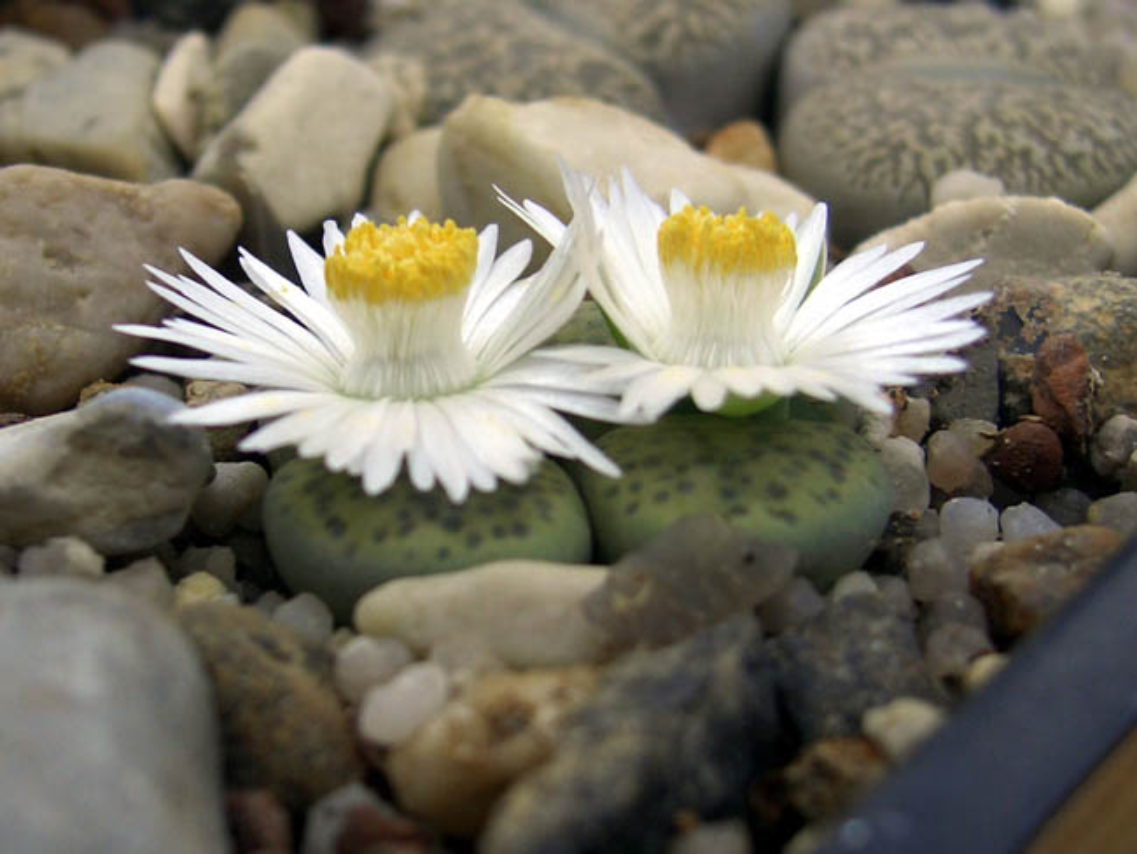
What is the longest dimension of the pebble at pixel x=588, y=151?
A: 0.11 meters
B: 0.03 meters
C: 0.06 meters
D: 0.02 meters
B
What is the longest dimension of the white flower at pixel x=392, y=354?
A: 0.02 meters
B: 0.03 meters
B
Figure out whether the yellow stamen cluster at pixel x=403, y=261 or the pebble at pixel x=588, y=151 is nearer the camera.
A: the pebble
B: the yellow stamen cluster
B
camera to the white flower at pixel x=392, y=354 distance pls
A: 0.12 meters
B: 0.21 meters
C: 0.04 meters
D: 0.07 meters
A
